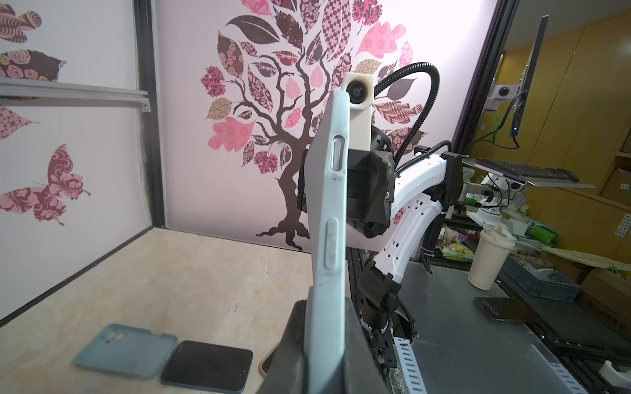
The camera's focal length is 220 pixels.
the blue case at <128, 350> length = 15.4 centimeters
